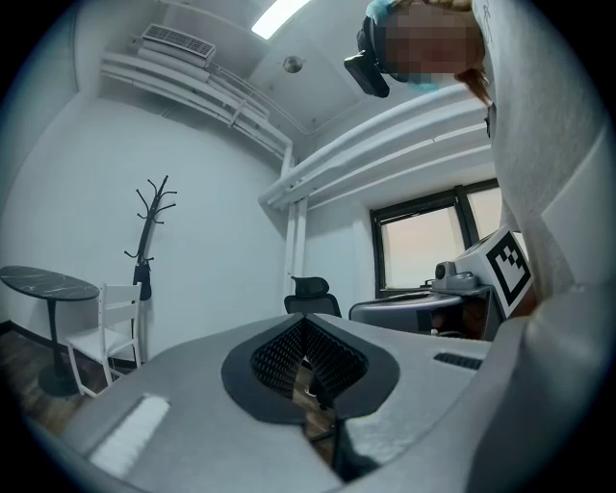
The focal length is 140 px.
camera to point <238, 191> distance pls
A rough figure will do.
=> 1.6 m.
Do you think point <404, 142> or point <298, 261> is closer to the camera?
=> Point <404, 142>.
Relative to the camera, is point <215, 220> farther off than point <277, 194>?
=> No.
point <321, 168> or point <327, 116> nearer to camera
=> Point <321, 168>.
